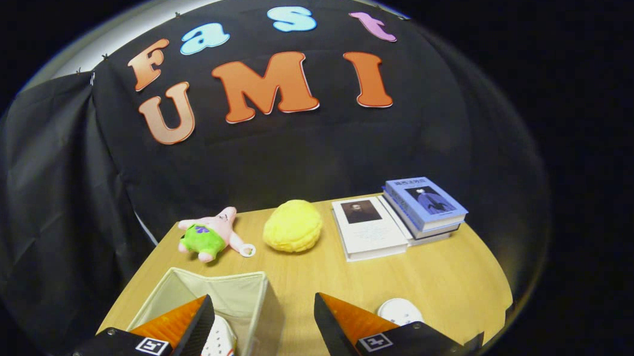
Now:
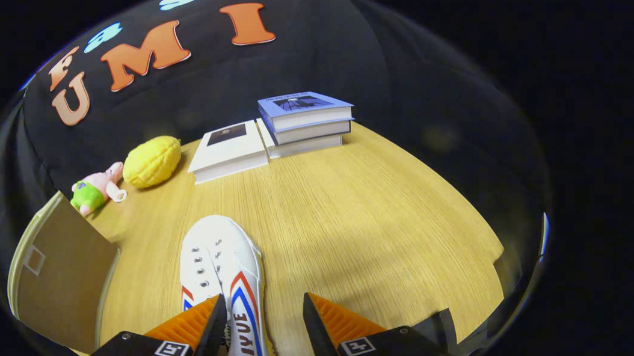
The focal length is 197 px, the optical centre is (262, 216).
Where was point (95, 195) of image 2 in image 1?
[219, 245]
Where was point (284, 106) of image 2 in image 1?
[422, 203]
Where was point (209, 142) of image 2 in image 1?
[349, 219]
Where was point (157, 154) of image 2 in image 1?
[313, 226]
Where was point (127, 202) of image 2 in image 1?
[261, 260]
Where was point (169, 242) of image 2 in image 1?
hidden
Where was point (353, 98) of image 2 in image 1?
[442, 176]
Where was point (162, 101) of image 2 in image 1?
[284, 153]
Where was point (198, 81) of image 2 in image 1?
[323, 141]
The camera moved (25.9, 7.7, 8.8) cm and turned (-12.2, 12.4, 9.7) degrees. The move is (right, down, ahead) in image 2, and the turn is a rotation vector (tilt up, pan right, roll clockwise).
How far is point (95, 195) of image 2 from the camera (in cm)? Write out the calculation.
Match in image 1: (219, 245)
Lens distortion: too large to triangulate
Estimated depth: about 42.7 cm
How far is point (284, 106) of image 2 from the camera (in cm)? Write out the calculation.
Match in image 1: (422, 203)
Lens distortion: too large to triangulate
Estimated depth: about 36.0 cm
